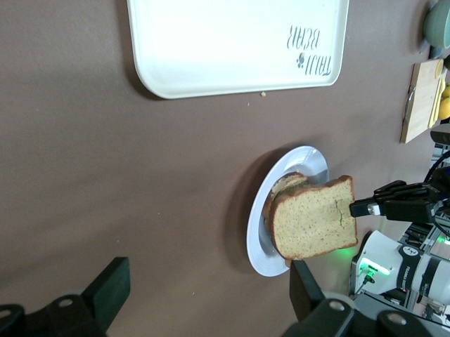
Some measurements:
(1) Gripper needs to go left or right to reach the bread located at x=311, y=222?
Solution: right
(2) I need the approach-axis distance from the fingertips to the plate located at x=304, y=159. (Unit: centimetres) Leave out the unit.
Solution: 27.0
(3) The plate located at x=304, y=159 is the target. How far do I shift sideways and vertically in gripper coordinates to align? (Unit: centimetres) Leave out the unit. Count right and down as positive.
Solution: [13.1, -5.7]
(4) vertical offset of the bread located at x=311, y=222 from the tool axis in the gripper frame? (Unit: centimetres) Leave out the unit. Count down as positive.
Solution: 4.8
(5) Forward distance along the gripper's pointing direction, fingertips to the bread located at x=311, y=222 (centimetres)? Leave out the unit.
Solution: 28.2
